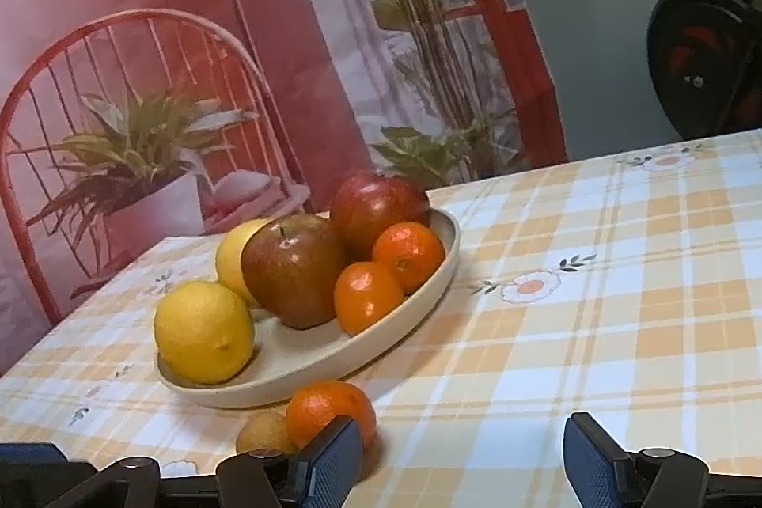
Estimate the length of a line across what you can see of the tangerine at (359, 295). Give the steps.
Physical size: about 3.5 cm
Opposite edges: (336, 313), (391, 272)
Apparent size = sqrt((391 - 336)^2 + (313 - 272)^2) = 69 px
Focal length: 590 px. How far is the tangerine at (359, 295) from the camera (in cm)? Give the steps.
Depth = focal length * physical size / apparent size = 590 * 3.5 / 69 = 29.9 cm
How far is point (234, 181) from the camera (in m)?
0.781
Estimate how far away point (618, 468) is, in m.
0.101
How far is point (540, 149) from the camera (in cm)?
106.3
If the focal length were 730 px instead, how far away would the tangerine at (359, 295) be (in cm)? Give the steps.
Depth = focal length * physical size / apparent size = 730 * 3.5 / 69 = 37.0 cm
